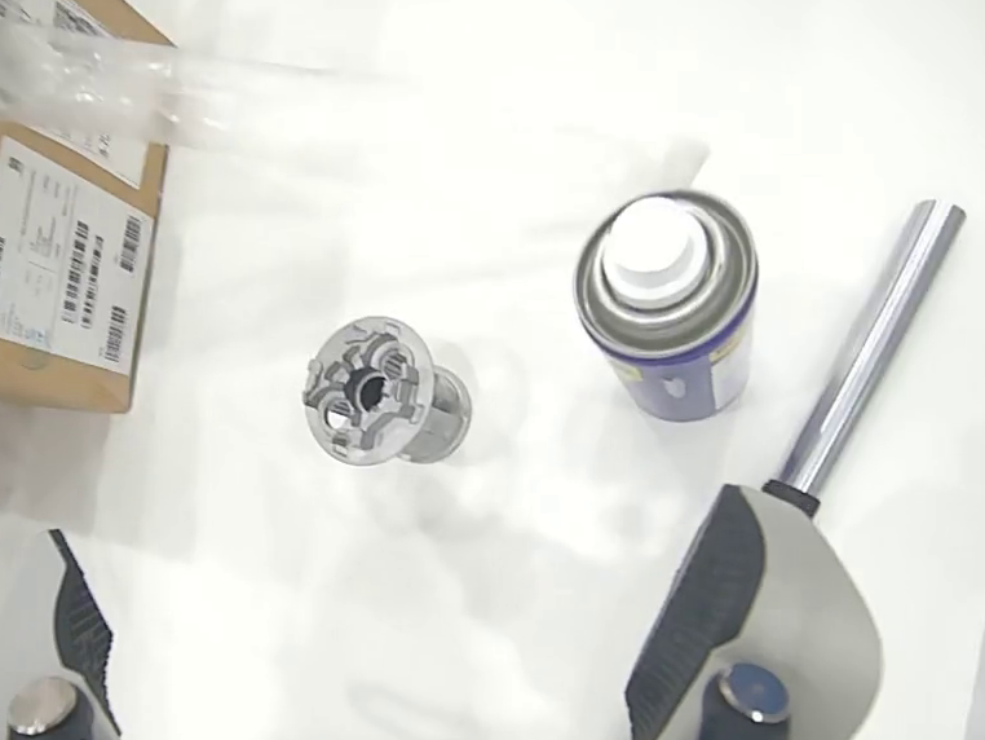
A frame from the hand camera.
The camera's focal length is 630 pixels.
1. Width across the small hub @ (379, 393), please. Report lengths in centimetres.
approximately 7.2 cm
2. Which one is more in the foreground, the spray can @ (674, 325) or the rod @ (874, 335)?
the spray can
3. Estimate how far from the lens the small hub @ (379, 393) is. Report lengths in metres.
approximately 0.240 m
